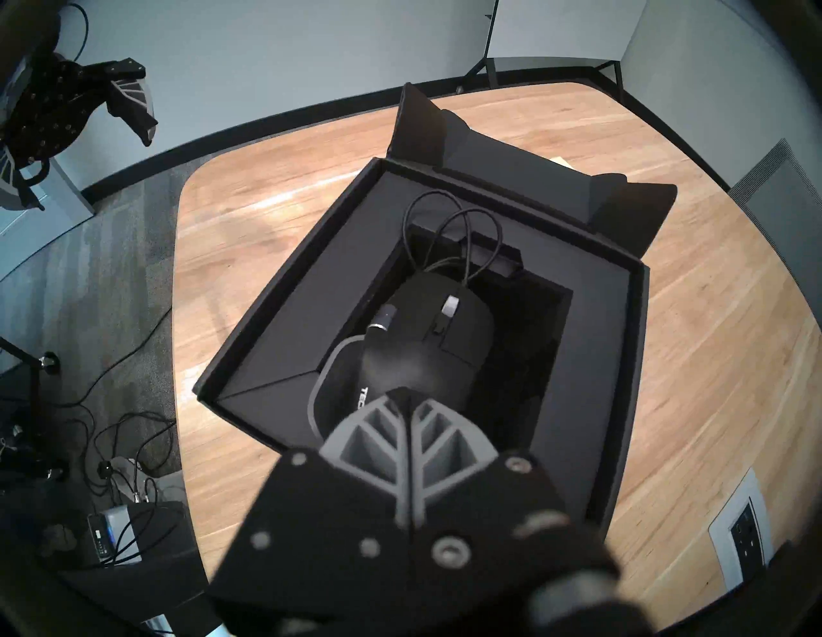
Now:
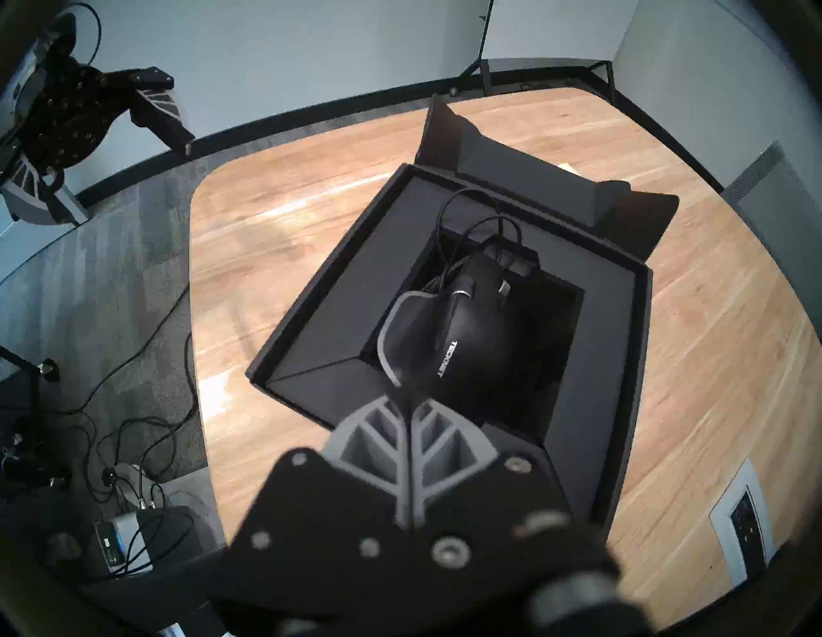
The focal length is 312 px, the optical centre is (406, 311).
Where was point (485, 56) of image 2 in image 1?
[490, 54]
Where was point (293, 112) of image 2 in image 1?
[297, 110]
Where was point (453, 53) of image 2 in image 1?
[458, 52]
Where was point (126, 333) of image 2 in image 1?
[127, 328]
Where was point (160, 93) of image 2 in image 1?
[131, 82]
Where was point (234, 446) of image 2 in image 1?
[206, 440]
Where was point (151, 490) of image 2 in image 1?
[146, 484]
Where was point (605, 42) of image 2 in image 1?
[612, 42]
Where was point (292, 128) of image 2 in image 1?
[296, 126]
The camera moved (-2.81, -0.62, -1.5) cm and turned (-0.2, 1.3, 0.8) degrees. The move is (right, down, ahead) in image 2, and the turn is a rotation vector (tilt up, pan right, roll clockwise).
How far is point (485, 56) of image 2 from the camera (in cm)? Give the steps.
Same point in image 1: (490, 54)
Lens distortion: too large to triangulate
Estimated depth ≈ 151.5 cm
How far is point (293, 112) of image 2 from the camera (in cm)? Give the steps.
Same point in image 1: (297, 110)
Lens distortion: too large to triangulate
Estimated depth ≈ 160.6 cm
